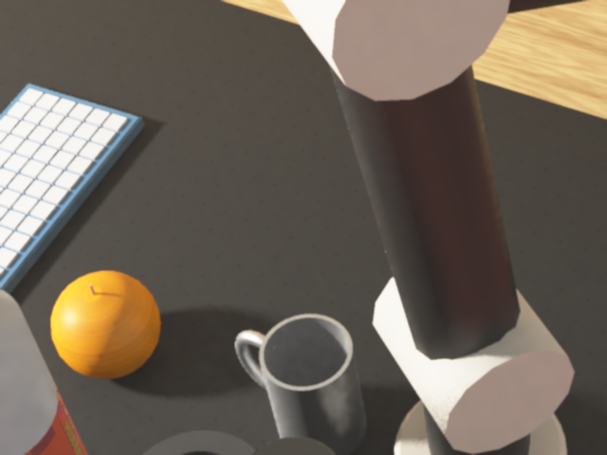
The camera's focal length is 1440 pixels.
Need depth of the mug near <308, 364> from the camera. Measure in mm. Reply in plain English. Estimated at 1067 millimeters.
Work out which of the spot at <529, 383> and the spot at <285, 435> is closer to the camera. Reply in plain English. Closer: the spot at <529, 383>
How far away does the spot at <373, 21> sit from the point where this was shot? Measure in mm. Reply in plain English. About 628 millimeters.
